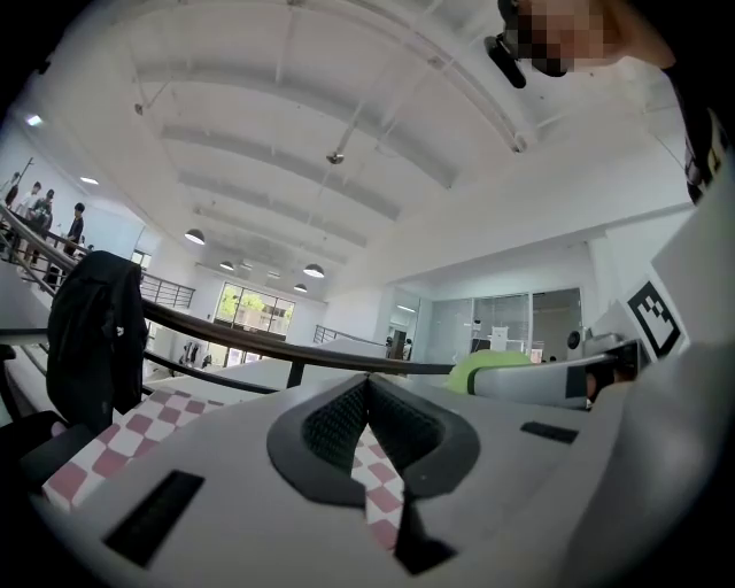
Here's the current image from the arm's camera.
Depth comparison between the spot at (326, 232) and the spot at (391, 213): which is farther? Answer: the spot at (326, 232)
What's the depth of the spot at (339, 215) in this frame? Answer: around 3.84 metres
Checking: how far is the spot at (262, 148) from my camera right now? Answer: around 2.40 metres
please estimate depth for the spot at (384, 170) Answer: around 2.49 metres
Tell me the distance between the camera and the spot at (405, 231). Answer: around 3.16 metres
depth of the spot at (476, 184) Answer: around 1.91 metres
